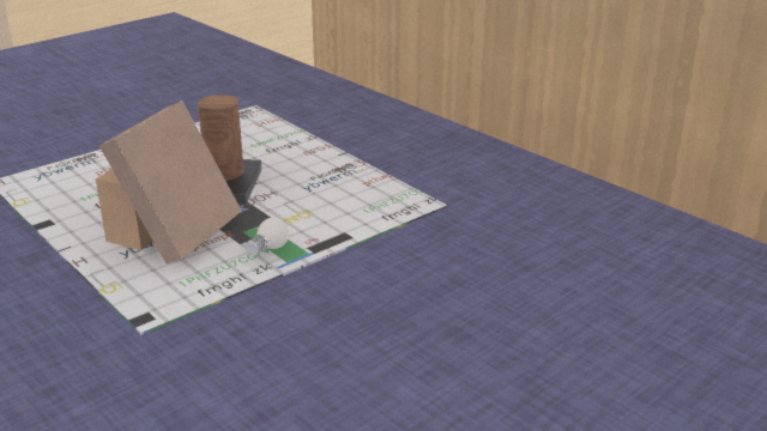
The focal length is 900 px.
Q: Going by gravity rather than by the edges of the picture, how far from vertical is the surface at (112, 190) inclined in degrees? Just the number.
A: 0
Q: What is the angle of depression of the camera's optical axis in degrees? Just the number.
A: 29
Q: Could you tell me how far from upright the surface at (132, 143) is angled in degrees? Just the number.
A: 28
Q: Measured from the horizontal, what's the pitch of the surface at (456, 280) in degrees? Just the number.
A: 0
